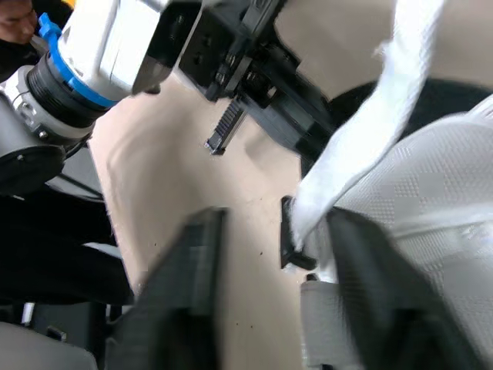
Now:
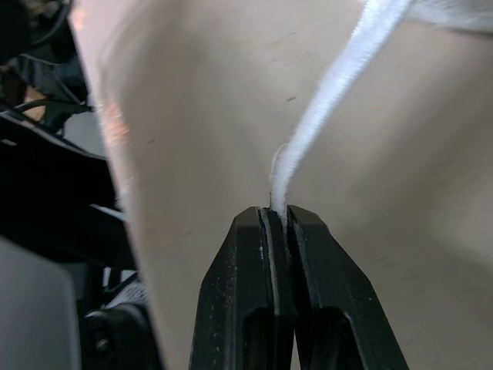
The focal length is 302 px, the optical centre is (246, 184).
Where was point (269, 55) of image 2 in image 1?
[251, 193]
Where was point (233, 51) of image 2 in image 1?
[224, 181]
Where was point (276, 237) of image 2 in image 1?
on the gripper
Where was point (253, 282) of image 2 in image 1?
on the gripper
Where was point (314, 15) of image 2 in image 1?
[282, 169]
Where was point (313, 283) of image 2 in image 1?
on the gripper
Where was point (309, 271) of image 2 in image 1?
on the gripper
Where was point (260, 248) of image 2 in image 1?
on the gripper
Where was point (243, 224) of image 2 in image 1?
on the gripper
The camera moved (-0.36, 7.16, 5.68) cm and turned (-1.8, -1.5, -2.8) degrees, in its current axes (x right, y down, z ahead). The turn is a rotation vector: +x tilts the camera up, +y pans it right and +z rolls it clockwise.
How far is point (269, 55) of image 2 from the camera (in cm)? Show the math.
In image 1: (251, 193)
Lens distortion: small
With the camera's turn undone = (251, 193) rotated by (1.8, 1.5, 2.8) degrees = (259, 184)
Shift in y = 184 - 55 = 129 px
Pixels from centre = 184 - 184 = 0 px
Depth = (focal length * move down - pixels from centre * move ahead) / shift = (302 * 7.16 - 0 * 5.68) / 129 = (2162.32 - 0) / 129 = 2162.32 / 129 = 16.8 cm
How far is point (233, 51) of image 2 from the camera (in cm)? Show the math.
In image 1: (224, 181)
Lens distortion: small
With the camera's turn undone = (224, 181) rotated by (1.8, 1.5, 2.8) degrees = (232, 171)
Shift in y = 171 - 51 = 120 px
Pixels from centre = 171 - 184 = -13 px
Depth = (focal length * move down - pixels from centre * move ahead) / shift = (302 * 7.16 - (-13) * 5.68) / 120 = (2162.32 - (-73.84)) / 120 = 2236.16 / 120 = 18.6 cm
